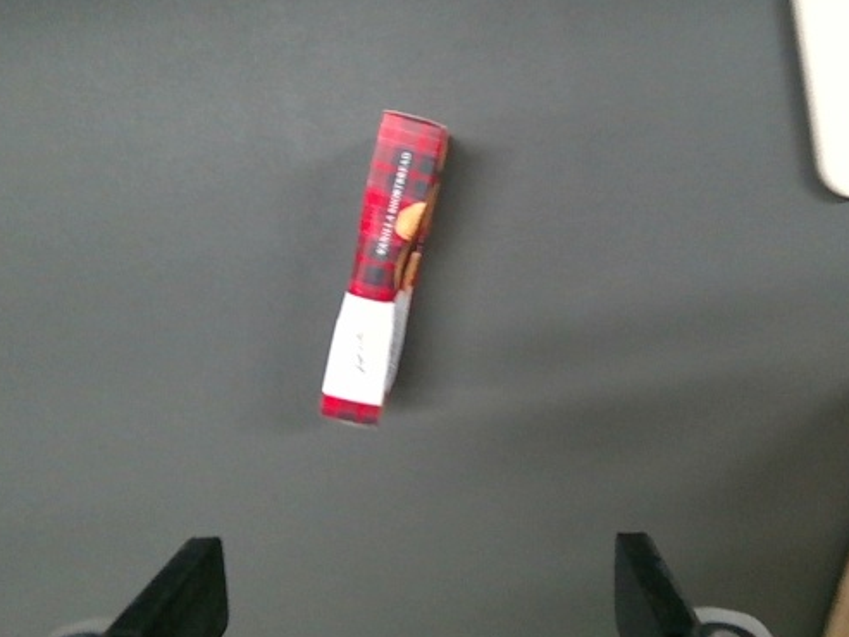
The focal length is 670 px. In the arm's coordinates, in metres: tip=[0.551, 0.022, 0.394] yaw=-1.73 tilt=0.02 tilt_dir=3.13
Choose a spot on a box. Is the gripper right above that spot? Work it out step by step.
Box: pixel (388, 265)
Where the gripper would land: (445, 302)
Offset right in the image: about -0.035 m
Offset up in the image: about 0.041 m
Image right, in the arm's axes = (cos(yaw), sin(yaw)) = (cos(-1.73), sin(-1.73)) = (-0.159, -0.987)
Image up, in the arm's axes = (-sin(yaw), cos(yaw)) = (0.987, -0.159)
Move = offset right * image right + offset up * image up = -0.035 * (-0.159, -0.987) + 0.041 * (0.987, -0.159) = (0.046, 0.028) m
Target = tip + move = (0.551, 0.022) + (0.046, 0.028) = (0.597, 0.050) m
Length of the move = sqrt(0.046^2 + 0.028^2) = 0.054 m
Lined up (within 0.02 m)? 0.054 >= 0.02, so no
